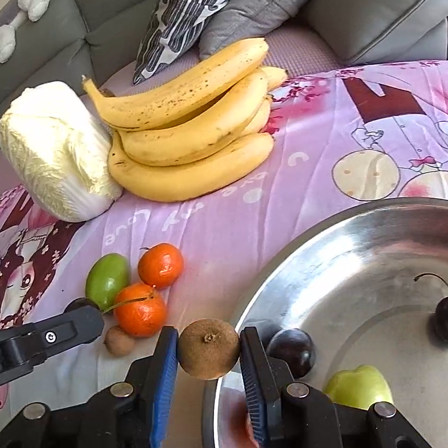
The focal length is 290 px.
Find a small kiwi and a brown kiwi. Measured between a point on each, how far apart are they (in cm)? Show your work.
Small kiwi: pixel (119, 341), depth ≈ 20.4 cm
Brown kiwi: pixel (208, 349), depth ≈ 10.8 cm
Offset in the image plane ≈ 7.1 cm
Depth offset = 20.4 − 10.8 = 9.6 cm
Distance = √(offset in the image plane² + depth offset²) = √(7.1² + 9.6²) = 11.9 cm
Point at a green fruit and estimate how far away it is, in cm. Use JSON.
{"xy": [359, 386], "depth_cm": 11.2}
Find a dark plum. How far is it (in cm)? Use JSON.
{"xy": [291, 349], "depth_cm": 14.9}
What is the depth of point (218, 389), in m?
0.145
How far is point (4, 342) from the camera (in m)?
0.083
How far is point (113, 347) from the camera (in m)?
0.204
